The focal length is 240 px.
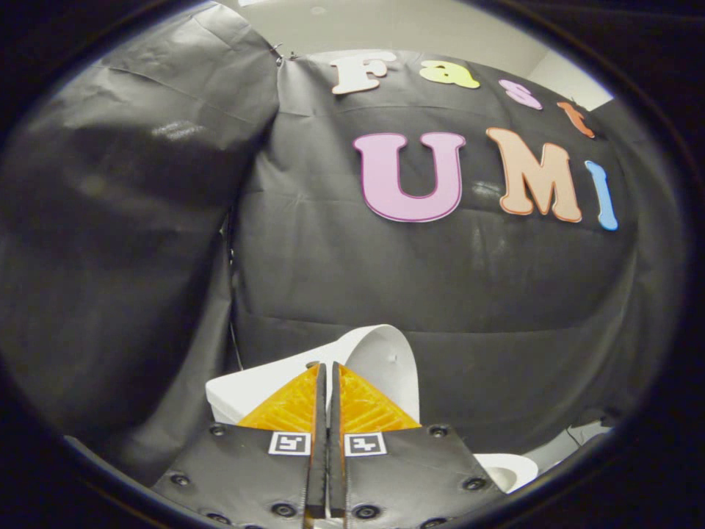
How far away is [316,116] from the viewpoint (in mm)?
641

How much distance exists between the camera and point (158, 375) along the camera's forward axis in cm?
28.9

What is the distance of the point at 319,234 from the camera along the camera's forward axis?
0.628 meters

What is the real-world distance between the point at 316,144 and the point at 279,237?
347 mm

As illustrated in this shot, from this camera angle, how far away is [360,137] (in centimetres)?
62.2

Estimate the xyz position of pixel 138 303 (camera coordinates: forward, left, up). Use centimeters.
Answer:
(27.3, 34.9, -7.0)

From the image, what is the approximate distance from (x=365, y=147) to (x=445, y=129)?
0.254 m

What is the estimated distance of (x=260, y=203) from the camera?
0.618 m

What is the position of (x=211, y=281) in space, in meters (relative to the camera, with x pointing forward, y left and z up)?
(0.478, 0.319, -0.040)

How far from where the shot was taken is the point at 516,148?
0.523 meters

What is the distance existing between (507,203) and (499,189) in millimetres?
47

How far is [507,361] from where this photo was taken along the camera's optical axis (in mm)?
540

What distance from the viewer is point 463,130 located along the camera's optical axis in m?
0.558

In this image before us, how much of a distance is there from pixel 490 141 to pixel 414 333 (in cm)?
68.1

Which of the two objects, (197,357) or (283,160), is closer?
(197,357)

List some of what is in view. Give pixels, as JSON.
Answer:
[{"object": "white plastic toilet lid", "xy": [386, 360]}]

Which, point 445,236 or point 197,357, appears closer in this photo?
point 197,357

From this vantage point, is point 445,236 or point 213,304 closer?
point 213,304
